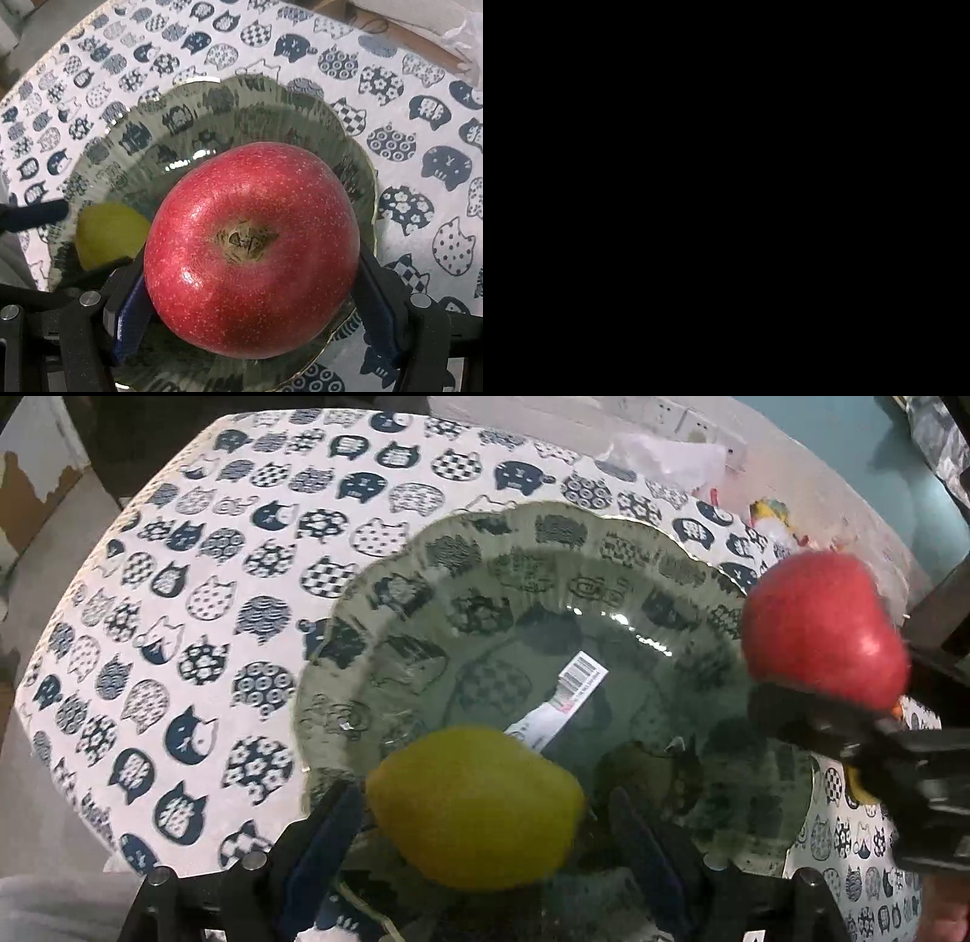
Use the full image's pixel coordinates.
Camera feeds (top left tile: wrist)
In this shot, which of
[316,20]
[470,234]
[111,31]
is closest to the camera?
[470,234]

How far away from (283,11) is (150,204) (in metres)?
0.252

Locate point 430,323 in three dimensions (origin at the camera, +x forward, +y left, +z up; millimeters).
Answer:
(62, -49, -35)

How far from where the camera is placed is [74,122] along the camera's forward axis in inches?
13.15

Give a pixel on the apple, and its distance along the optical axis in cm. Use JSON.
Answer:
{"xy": [253, 249], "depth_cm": 7.2}

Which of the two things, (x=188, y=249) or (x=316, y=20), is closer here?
(x=188, y=249)

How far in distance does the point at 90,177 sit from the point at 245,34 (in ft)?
0.757

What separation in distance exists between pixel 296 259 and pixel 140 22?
44.9 cm

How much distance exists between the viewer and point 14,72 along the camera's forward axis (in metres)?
1.259

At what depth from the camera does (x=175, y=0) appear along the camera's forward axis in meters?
0.371

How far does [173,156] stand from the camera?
276mm

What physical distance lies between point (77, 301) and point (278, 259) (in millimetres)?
59

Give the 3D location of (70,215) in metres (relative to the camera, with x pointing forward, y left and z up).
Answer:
(0.234, 0.151, -0.021)

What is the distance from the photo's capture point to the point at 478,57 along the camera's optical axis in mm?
425

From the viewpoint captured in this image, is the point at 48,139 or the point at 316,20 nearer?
the point at 316,20

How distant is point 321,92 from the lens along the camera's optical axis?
0.847 feet

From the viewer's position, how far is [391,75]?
0.230 metres

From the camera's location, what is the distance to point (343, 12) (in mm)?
747
